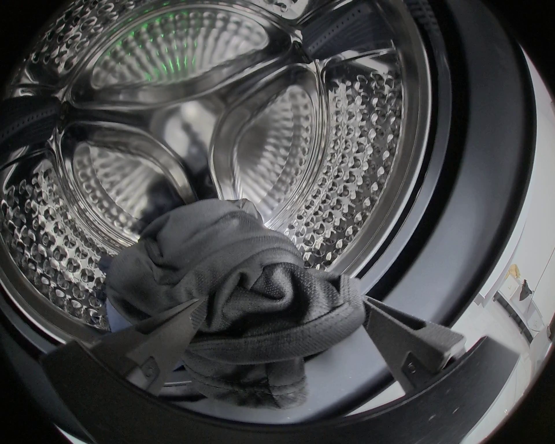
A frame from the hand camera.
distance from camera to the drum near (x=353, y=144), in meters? 0.219 m.
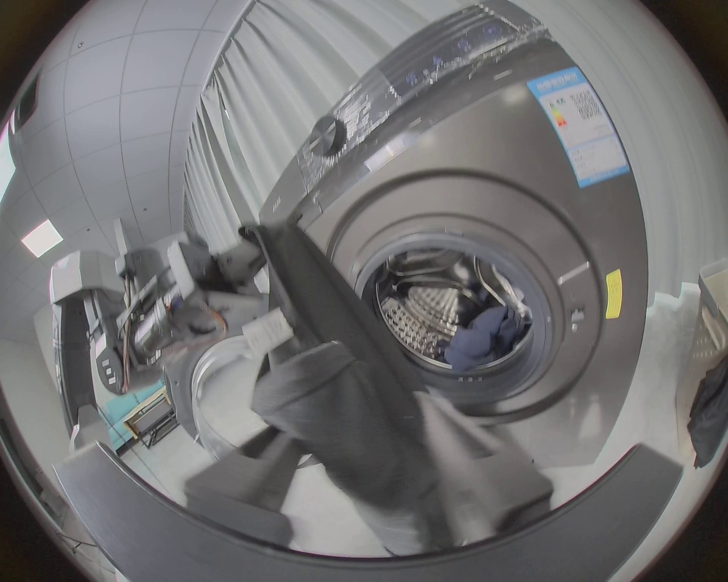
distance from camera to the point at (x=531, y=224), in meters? 0.161 m.
